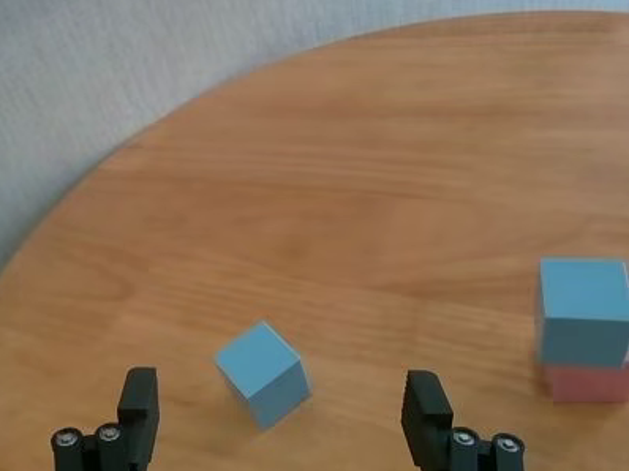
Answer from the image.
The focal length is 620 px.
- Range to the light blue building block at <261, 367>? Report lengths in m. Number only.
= 0.278
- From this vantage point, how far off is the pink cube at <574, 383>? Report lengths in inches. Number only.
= 9.9
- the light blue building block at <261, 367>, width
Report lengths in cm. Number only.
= 3.2
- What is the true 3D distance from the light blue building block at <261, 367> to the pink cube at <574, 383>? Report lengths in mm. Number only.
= 130
